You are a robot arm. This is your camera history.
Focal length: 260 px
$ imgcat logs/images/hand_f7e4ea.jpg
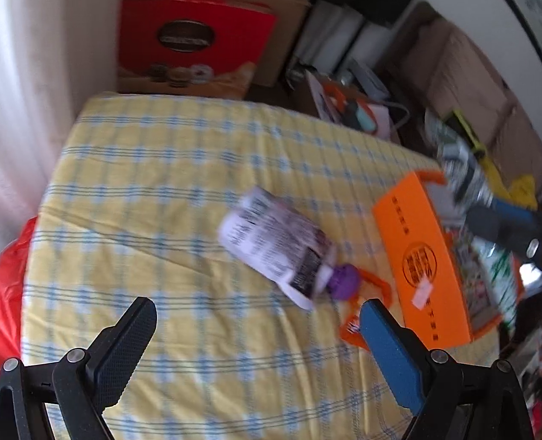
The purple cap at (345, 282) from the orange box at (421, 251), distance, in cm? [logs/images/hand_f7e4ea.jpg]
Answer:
8.8 cm
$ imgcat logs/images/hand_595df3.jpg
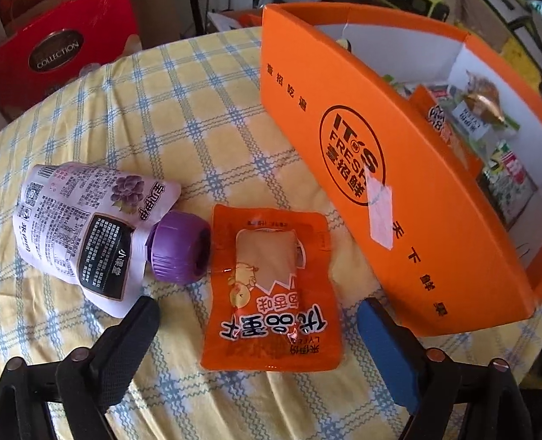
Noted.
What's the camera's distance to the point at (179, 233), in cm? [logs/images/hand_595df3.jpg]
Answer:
10.1 cm
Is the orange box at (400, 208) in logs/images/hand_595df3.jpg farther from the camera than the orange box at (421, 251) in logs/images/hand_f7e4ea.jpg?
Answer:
No
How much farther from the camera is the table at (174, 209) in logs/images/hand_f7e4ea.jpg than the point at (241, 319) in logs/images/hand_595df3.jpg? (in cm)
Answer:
10.2 cm
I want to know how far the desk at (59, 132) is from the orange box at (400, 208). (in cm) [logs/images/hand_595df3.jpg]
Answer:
23.8 cm
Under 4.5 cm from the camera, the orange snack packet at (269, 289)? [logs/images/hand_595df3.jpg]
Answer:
No
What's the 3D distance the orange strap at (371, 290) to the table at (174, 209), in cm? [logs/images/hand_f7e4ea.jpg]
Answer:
18.9 cm
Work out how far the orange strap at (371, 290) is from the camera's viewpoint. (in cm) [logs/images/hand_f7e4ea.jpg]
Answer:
22.7 cm
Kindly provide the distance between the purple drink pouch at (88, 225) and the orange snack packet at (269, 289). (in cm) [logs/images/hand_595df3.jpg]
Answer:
8.9 cm
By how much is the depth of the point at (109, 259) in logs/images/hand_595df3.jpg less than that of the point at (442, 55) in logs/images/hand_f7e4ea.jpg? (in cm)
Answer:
58.6 cm
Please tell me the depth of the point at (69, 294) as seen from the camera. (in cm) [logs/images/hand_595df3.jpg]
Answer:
10.5 cm
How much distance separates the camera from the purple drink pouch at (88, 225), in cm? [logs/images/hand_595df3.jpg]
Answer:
10.1 cm
